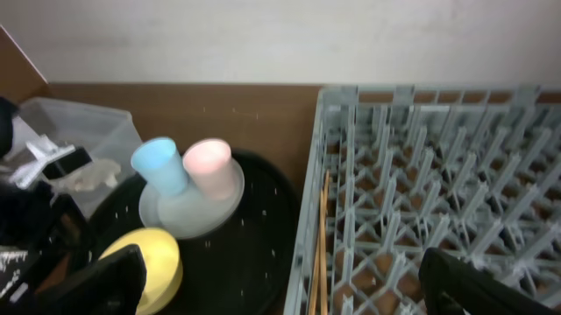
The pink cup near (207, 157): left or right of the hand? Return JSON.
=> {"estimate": "left"}
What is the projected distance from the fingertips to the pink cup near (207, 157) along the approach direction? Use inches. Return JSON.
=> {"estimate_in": 13.8}
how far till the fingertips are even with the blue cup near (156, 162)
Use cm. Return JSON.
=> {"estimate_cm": 36.9}
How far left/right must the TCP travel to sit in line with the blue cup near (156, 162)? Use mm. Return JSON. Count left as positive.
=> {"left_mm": 213}
